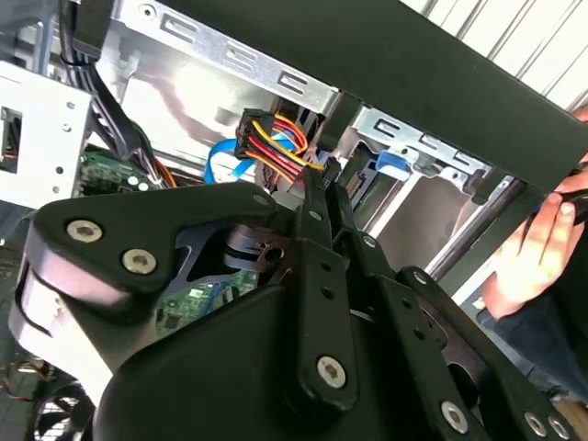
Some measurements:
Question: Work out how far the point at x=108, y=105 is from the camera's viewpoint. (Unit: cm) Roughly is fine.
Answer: It's roughly 17 centimeters from the lens.

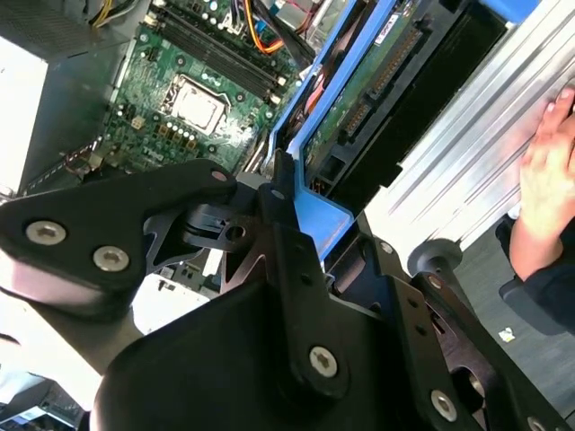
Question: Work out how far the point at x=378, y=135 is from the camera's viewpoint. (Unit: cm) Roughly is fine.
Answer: It's roughly 12 centimeters from the lens.

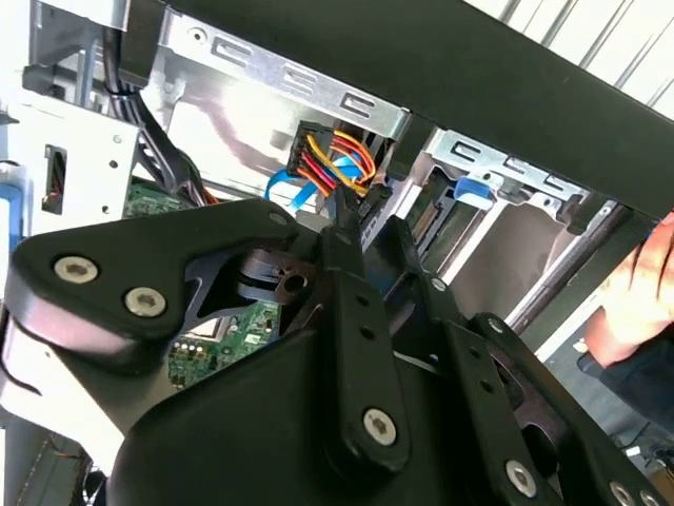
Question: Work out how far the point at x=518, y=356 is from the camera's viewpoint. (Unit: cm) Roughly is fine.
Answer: It's roughly 11 centimeters from the lens.

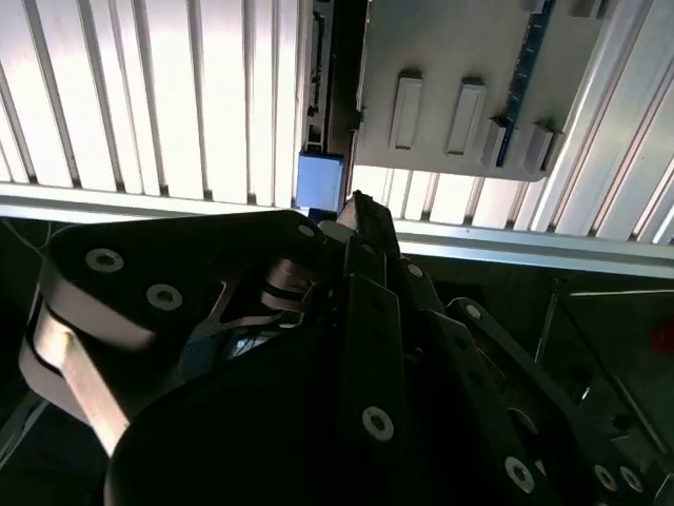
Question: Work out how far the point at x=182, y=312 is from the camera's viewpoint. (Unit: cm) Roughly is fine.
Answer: It's roughly 8 centimeters from the lens.

